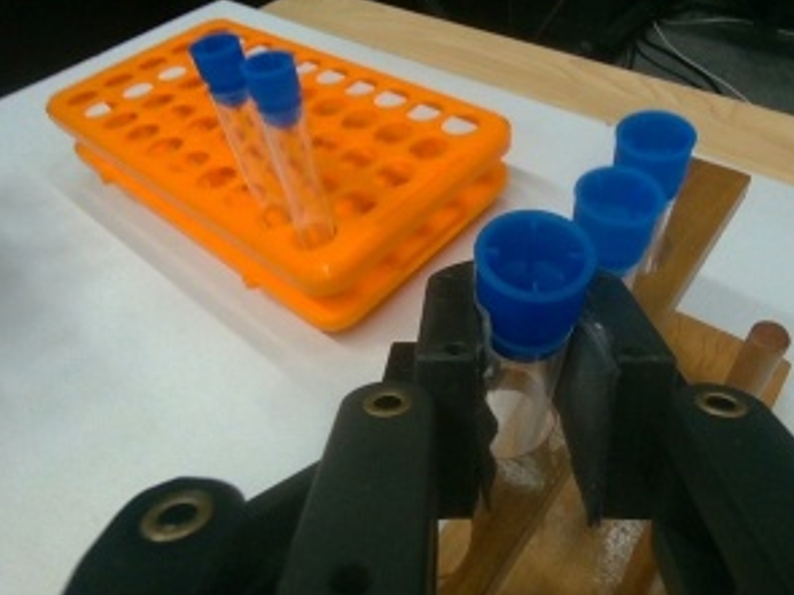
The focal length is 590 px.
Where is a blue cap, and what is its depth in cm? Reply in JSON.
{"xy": [536, 262], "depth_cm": 7.6}
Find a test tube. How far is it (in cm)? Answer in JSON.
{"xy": [270, 68], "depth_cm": 17.2}
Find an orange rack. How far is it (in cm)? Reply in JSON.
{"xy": [410, 146], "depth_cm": 26.0}
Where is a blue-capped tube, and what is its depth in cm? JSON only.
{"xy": [219, 57], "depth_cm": 18.2}
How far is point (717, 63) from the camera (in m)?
1.61
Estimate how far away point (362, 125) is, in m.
0.29
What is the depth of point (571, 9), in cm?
149.2
